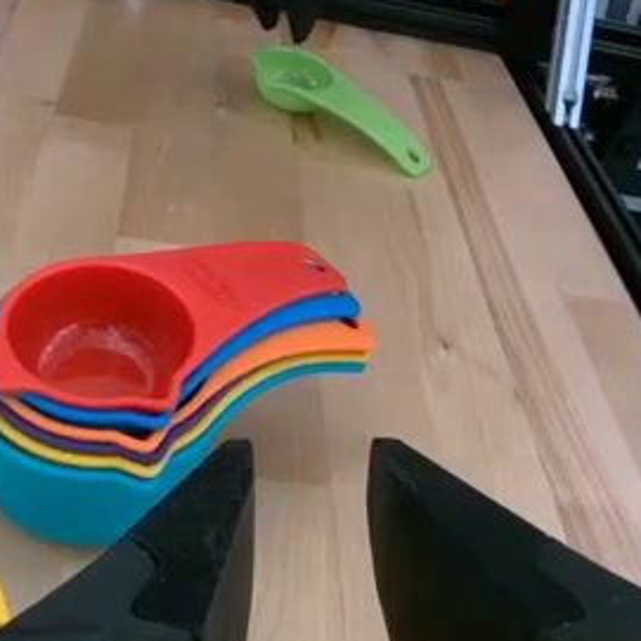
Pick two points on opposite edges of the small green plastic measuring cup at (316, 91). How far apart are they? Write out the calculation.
Actual span ≈ 12.1 cm
Edges: (254, 60), (425, 146)
Span in the image = sqrt((425 - 254)^2 + (146 - 60)^2) = 191 px
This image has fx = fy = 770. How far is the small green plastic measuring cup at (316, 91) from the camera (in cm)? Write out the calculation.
Depth = focal length * actual span / span in the image = 770 * 12.1 / 191 = 48.8 cm
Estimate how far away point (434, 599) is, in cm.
7.8
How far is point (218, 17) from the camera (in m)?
0.571
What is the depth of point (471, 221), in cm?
44.2
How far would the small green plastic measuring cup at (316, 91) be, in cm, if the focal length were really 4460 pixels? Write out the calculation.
Depth = focal length * actual span / span in the image = 4460 * 12.1 / 191 = 282.5 cm
